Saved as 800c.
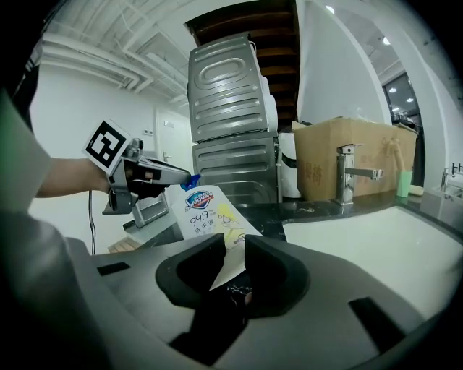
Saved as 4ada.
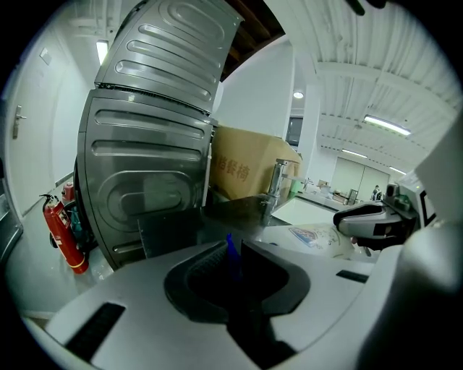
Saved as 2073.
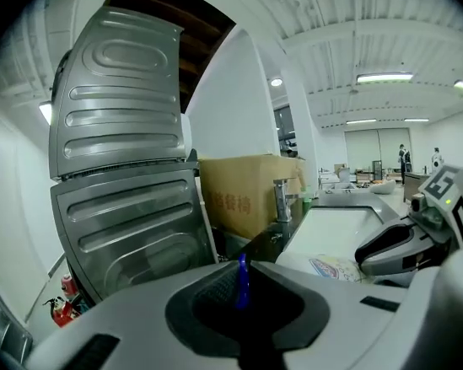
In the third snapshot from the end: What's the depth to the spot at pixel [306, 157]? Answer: 52.0 centimetres.
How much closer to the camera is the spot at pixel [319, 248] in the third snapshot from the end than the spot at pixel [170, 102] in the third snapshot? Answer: 30.6 centimetres.
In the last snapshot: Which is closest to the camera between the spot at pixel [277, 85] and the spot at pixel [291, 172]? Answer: The spot at pixel [291, 172].
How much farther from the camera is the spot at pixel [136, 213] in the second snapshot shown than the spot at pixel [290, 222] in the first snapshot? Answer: 9.1 centimetres.
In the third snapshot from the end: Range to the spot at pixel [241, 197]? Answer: 65.1 centimetres.
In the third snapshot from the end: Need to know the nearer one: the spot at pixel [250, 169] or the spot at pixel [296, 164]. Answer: The spot at pixel [250, 169].
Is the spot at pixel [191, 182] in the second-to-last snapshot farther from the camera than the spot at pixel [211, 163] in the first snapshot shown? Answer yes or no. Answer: No.
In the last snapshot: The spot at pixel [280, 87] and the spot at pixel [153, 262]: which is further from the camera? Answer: The spot at pixel [280, 87].
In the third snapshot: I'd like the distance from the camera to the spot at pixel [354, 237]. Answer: 27.2 centimetres.
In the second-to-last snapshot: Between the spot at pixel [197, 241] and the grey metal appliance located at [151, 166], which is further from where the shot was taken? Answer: The grey metal appliance located at [151, 166].
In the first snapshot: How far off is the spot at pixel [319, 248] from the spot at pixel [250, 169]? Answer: 49.4 centimetres.
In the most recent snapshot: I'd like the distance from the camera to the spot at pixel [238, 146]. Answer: 129.7 centimetres.
